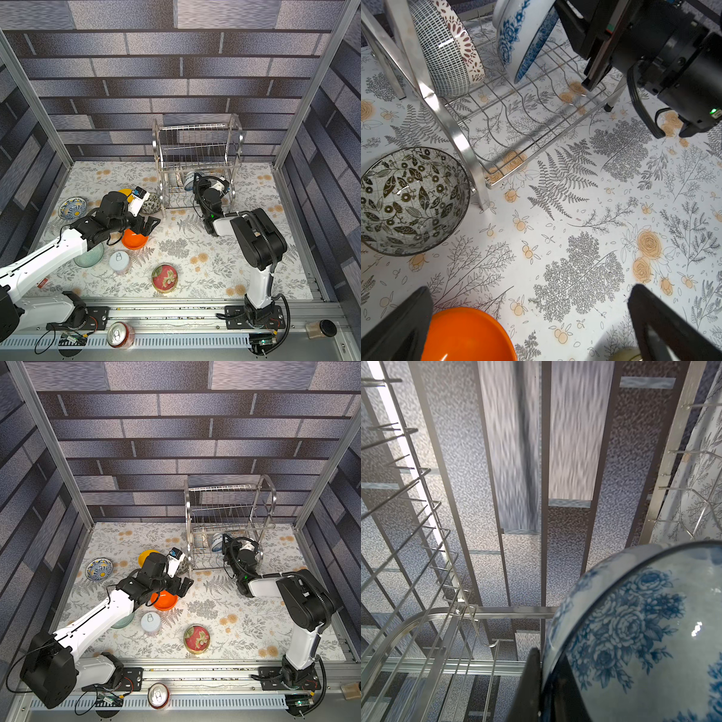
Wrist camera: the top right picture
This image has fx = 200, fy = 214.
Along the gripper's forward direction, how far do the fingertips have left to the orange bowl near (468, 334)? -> About 2 inches along the axis.
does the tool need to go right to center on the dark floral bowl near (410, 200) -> No.
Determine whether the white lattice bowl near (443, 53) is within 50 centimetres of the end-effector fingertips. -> Yes.
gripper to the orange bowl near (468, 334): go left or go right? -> Left, no doubt.
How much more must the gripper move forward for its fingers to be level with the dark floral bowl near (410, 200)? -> About 6 inches along the axis.
